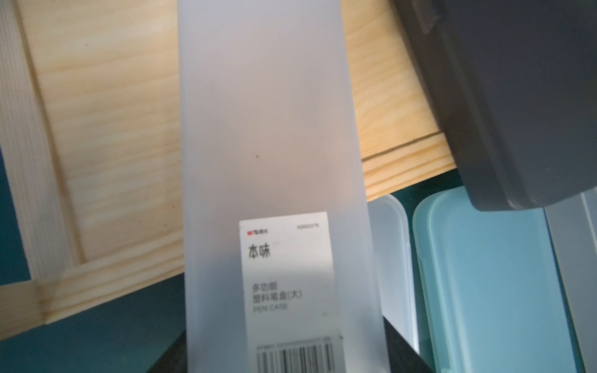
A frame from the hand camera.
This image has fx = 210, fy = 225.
| point 160,202/point 215,57 farther from lens | point 160,202 |
| point 487,225 depth | 0.123 metres |
| camera depth of point 440,239 | 0.121 metres |
| viewer distance to point 326,108 | 0.094 metres |
